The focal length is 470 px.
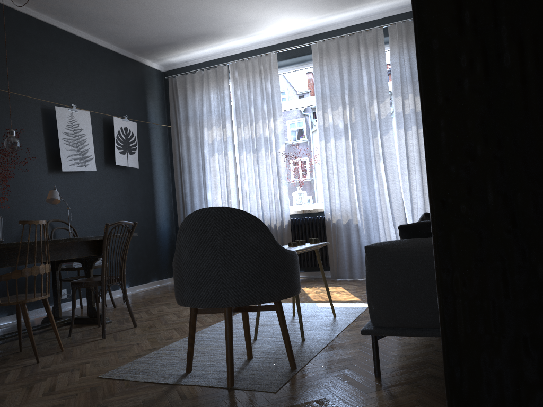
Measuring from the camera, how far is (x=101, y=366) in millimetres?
2602

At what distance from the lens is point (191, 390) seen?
210 cm

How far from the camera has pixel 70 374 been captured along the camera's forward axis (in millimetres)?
2488

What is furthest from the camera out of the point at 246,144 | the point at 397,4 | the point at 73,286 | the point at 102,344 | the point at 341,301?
the point at 246,144

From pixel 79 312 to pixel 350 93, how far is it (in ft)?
12.0

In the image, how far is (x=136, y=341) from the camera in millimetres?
3149

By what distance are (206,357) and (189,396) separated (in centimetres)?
56

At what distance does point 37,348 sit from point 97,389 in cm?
121

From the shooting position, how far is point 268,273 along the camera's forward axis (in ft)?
7.05

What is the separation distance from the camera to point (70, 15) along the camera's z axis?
4.81 meters

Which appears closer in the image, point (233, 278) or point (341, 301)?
point (233, 278)

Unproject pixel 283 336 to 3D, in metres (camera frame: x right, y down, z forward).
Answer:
(0.06, 0.61, 2.28)

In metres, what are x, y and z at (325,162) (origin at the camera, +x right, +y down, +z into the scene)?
(0.63, -0.56, 5.47)

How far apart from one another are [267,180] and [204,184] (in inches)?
35.8

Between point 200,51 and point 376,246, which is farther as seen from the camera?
point 200,51

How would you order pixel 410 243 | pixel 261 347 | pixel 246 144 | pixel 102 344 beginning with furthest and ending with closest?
pixel 246 144 > pixel 102 344 > pixel 261 347 > pixel 410 243

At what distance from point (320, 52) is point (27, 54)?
3.08 meters

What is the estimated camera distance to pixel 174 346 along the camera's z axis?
289 centimetres

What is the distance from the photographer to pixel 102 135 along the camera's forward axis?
17.8 feet

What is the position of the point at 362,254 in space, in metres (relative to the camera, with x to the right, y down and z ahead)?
(1.03, 0.49, 5.30)

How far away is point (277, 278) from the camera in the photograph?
85.6 inches

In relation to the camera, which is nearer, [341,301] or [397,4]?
[341,301]

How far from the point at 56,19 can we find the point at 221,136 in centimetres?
223
